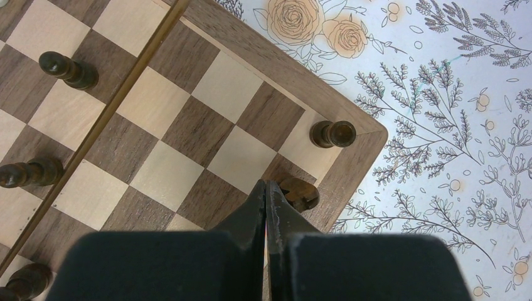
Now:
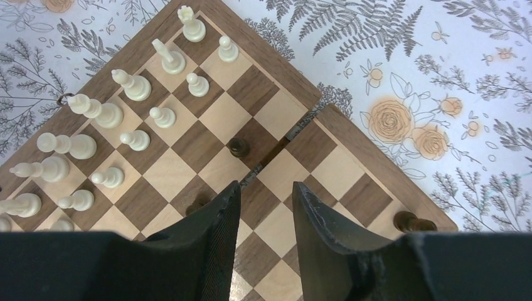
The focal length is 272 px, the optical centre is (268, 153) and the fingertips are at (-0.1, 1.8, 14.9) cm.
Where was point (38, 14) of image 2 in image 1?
out of view
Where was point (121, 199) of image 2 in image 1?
out of view
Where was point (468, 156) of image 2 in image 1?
[391, 47]
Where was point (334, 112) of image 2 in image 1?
[207, 5]
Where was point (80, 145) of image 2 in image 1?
out of view
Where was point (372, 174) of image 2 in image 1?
[273, 80]
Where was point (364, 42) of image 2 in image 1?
out of view
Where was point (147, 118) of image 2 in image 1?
out of view
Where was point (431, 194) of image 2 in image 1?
[356, 99]
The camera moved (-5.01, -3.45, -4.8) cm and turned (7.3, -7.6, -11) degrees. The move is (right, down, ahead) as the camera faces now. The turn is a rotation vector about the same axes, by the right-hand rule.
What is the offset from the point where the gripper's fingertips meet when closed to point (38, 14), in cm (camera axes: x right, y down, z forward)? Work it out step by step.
In image 1: out of view, so can't triangulate
Depth by eye: about 24.3 cm
Right of the camera: about -20.8 cm
Down from the camera: about -12.6 cm
From the fingertips = (right, down, depth) - fingertips = (-20.8, -12.6, 24.3) - (-0.1, 1.8, 14.9) = (-20.7, -14.4, 9.4) cm
Between the fingers? no
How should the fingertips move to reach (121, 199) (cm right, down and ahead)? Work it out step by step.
In image 1: out of view, so can't triangulate
Depth by eye: about 20.7 cm
Right of the camera = (x - centre x) * depth / focal length = (121 - 268) * 20.7 / 272 = -11.2 cm
Down from the camera = (y - centre y) * depth / focal length = (199 - 153) * 20.7 / 272 = 3.5 cm
From the fingertips = (right, down, depth) - fingertips = (-11.2, 3.5, 20.7) - (-0.1, 1.8, 14.9) = (-11.1, 1.7, 5.8) cm
Between the fingers? no
